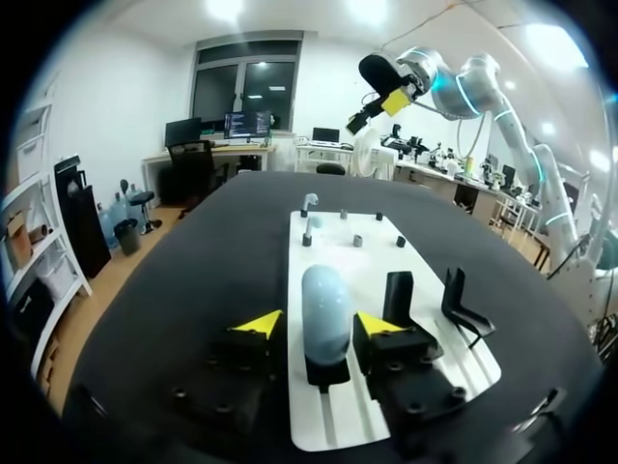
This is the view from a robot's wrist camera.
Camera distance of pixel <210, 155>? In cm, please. 138.7
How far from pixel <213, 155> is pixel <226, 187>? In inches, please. 61.5
